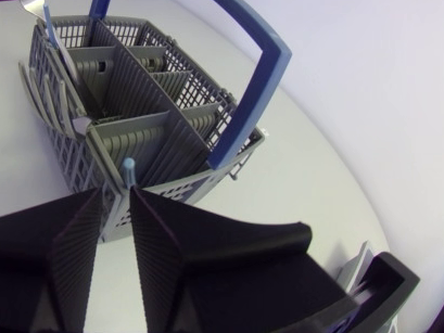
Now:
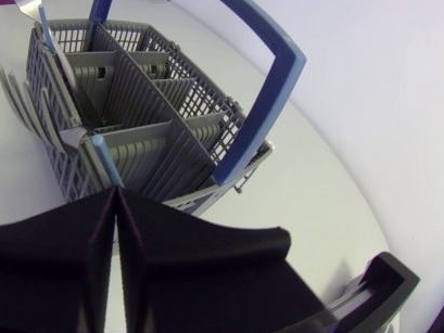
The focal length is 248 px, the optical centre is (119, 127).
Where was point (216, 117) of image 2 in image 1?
[211, 108]
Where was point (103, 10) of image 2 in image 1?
[102, 6]
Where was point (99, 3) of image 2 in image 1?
[98, 0]
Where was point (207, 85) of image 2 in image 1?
[203, 77]
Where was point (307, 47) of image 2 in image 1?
[299, 38]
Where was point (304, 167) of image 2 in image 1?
[297, 155]
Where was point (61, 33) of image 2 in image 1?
[62, 29]
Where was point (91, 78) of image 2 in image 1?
[92, 72]
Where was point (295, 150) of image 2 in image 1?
[288, 138]
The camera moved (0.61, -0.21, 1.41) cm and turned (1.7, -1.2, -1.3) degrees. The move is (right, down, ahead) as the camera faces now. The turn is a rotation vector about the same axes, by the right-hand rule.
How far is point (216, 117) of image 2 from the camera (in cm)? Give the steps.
In image 1: (211, 108)
Lens distortion: too large to triangulate
Estimated depth ~ 20.9 cm
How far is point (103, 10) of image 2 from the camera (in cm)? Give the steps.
In image 1: (102, 6)
Lens distortion: too large to triangulate
Estimated depth ~ 25.7 cm
